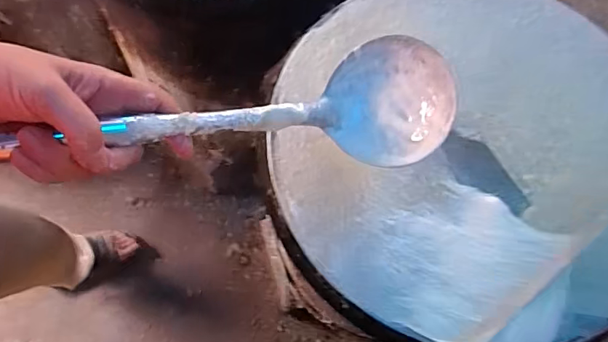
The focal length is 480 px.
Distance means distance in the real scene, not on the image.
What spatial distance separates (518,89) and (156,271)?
1.012 m

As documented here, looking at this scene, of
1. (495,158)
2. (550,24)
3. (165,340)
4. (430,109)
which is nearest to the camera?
(430,109)

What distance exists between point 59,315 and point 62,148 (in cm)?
106.5

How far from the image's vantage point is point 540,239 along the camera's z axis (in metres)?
0.433

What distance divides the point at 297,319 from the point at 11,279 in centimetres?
68.2

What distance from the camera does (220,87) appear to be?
721 millimetres

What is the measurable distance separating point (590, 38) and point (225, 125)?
0.406 metres

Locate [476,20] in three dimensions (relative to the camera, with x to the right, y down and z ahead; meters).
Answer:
(0.173, -0.153, 0.503)

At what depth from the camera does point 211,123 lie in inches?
12.22

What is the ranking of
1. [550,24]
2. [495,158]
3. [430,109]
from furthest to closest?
[550,24]
[495,158]
[430,109]

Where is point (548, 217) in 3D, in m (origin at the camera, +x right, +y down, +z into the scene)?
(0.211, 0.040, 0.444)

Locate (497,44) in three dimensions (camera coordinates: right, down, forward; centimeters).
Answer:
(19.1, -12.7, 49.8)

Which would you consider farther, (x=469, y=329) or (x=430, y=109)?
(x=469, y=329)

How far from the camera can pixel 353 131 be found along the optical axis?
1.208 ft

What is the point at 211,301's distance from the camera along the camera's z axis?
1.218 meters

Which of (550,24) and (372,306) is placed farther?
(550,24)

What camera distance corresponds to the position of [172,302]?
1.211 metres

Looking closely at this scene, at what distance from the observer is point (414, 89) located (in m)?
0.363

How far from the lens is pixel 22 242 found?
0.743m

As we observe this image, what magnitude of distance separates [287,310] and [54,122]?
3.431 ft

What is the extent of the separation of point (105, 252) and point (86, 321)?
0.569 ft

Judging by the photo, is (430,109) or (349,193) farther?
(349,193)

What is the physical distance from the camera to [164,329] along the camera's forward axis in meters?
1.186
